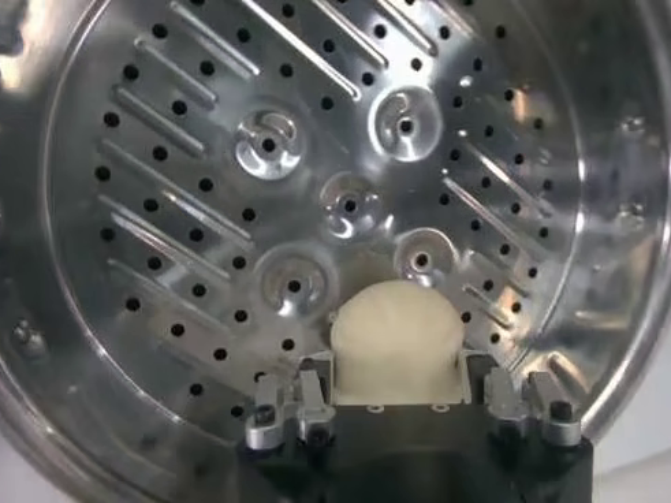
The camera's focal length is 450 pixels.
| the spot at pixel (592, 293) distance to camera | 23.9 cm |
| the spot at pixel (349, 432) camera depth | 15.2 cm |
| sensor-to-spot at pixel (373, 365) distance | 23.3 cm |
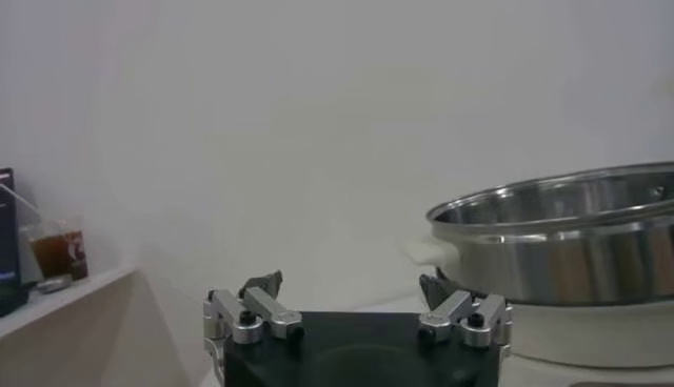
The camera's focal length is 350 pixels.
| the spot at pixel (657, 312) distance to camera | 28.0 cm |
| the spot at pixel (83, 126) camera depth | 68.9 cm |
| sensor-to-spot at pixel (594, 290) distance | 28.6 cm |
